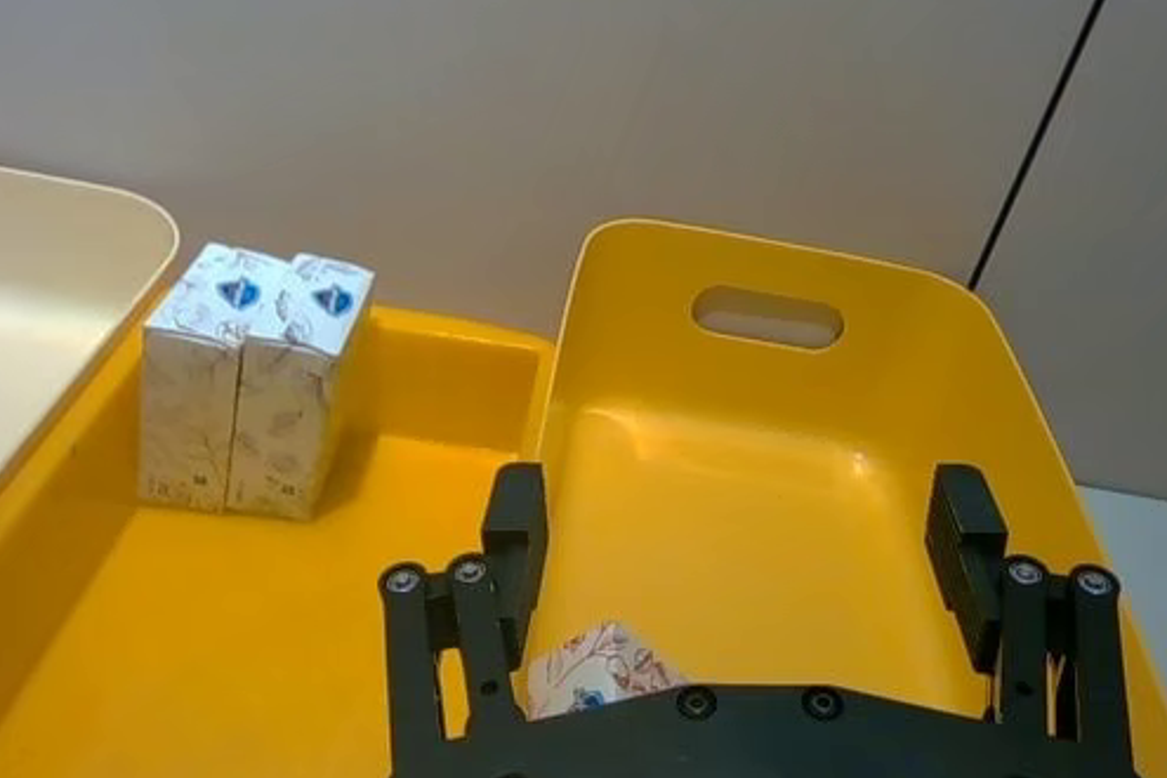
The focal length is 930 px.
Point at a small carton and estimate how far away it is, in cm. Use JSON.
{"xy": [305, 338], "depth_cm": 35.4}
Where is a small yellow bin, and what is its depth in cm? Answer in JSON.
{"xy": [739, 479], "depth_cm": 49.1}
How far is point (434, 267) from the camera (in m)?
0.476
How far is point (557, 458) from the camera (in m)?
0.460
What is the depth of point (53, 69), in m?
0.419
